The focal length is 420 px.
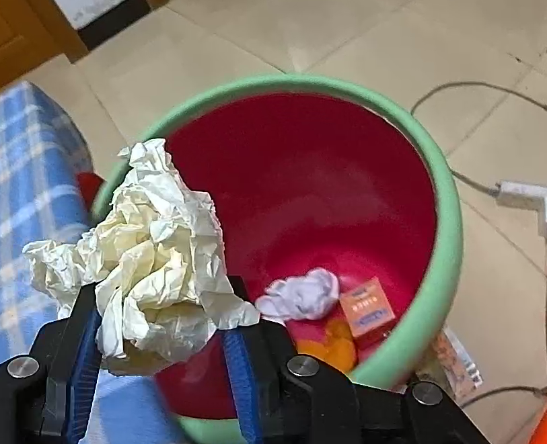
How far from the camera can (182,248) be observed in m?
0.103

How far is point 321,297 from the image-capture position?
42.3 cm

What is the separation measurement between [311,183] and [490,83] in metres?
0.850

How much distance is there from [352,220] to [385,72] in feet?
2.629

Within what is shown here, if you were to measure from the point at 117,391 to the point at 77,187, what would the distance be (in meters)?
0.168

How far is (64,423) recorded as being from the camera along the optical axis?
6.1cm

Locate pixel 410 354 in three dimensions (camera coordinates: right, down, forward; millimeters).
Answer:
(60, 55, 162)

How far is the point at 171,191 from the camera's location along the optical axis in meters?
0.115

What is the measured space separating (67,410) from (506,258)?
80.0 centimetres

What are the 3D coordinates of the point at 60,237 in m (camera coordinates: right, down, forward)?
(-0.132, 0.012, 0.235)

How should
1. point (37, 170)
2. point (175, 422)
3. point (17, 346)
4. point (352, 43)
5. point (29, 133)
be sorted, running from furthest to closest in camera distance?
point (352, 43), point (29, 133), point (37, 170), point (17, 346), point (175, 422)

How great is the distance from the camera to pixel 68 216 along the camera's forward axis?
0.805ft

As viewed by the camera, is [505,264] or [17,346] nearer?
[17,346]

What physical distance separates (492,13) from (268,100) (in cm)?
120.7

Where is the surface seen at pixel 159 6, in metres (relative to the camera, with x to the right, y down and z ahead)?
(-0.491, -1.001, 1.688)

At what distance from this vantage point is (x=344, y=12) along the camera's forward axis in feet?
4.170

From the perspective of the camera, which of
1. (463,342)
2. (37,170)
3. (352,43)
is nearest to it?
(37,170)

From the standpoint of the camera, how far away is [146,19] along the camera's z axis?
1.653 metres

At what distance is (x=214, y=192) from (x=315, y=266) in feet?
0.519

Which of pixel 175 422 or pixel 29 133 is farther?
pixel 29 133

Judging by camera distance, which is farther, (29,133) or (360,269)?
(360,269)

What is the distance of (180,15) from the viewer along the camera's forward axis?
1.576m

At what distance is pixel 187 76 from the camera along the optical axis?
129.3 centimetres
